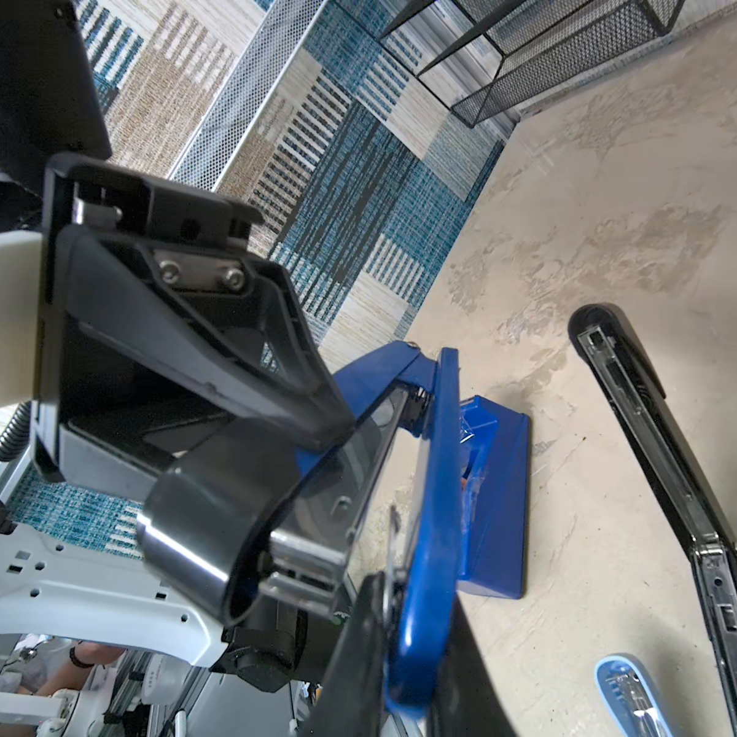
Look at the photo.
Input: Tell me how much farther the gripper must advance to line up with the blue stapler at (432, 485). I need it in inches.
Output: 0.4 in
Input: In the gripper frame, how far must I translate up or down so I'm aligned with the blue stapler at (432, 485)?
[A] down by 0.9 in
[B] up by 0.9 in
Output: B
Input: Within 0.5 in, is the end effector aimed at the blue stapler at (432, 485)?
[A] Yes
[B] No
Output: B
